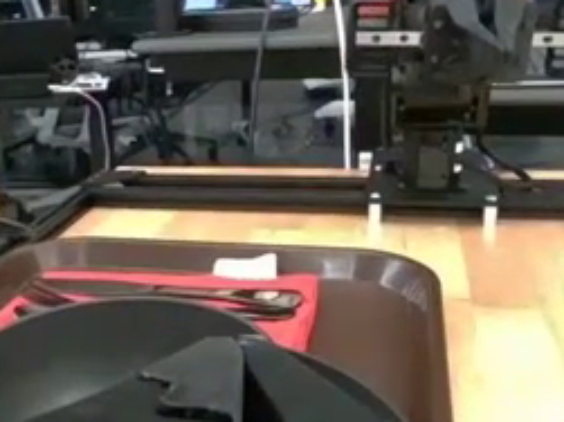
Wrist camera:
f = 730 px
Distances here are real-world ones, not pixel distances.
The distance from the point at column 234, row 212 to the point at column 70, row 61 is 1.6 m.
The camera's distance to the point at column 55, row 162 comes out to 3.5 m.
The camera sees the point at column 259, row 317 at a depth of 0.5 m.
